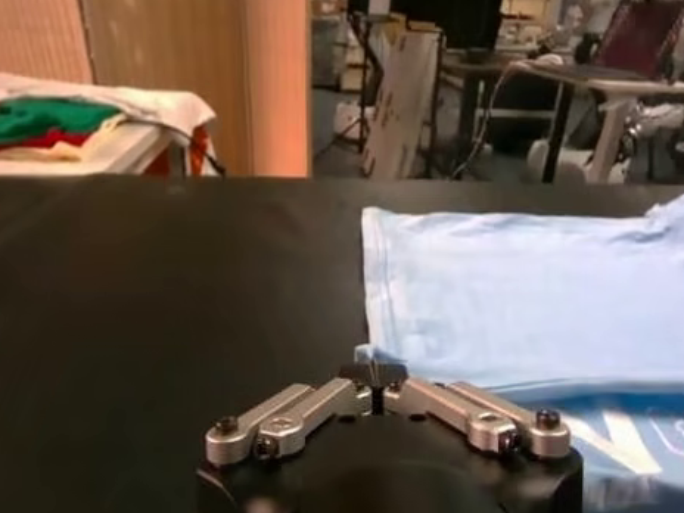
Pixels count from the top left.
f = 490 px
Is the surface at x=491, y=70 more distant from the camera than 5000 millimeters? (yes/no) No
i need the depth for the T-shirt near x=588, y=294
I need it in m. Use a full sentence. Seen from the camera, the T-shirt near x=588, y=294 lies at a depth of 0.362 meters.
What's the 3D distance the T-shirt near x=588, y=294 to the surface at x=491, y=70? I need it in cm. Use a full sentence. The 3D distance between the T-shirt near x=588, y=294 and the surface at x=491, y=70 comes to 196.1 centimeters.
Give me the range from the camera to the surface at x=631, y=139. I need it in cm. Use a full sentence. The surface at x=631, y=139 has a depth from the camera of 189.5 centimeters.
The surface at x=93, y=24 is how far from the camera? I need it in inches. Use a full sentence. The surface at x=93, y=24 lies at roughly 58.0 inches from the camera.
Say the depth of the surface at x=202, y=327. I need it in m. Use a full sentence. The z-distance from the camera to the surface at x=202, y=327 is 0.316 meters.
